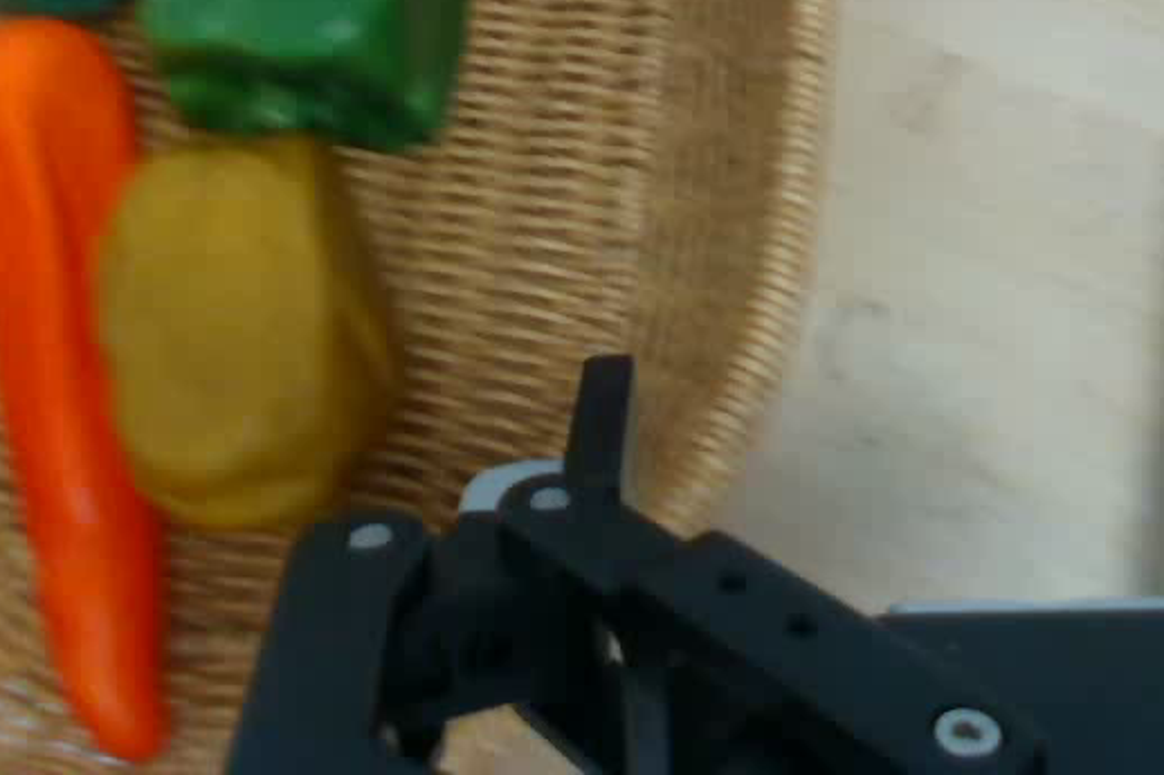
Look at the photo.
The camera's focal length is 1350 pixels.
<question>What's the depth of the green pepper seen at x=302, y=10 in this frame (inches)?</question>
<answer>11.4 in</answer>
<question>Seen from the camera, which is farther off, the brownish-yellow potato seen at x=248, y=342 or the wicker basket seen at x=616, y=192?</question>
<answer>the wicker basket</answer>
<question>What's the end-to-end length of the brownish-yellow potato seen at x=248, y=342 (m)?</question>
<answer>0.084 m</answer>
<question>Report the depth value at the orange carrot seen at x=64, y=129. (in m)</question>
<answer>0.309 m</answer>
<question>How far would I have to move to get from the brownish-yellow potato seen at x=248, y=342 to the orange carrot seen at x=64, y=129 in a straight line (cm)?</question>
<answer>7.6 cm</answer>
